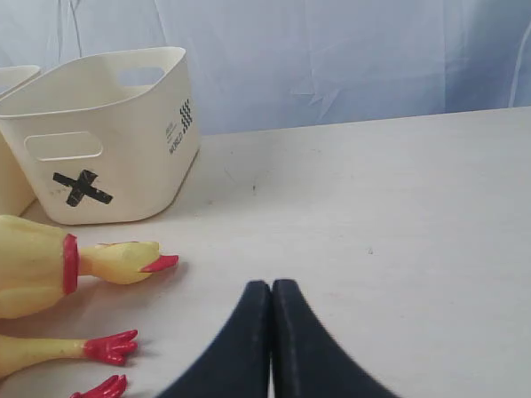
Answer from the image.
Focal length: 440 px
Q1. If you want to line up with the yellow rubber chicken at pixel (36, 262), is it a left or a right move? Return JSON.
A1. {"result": "left"}

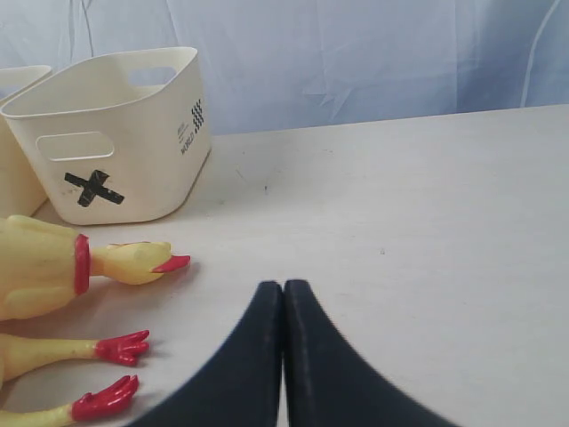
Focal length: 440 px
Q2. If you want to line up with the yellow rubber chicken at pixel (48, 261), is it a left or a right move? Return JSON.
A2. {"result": "left"}

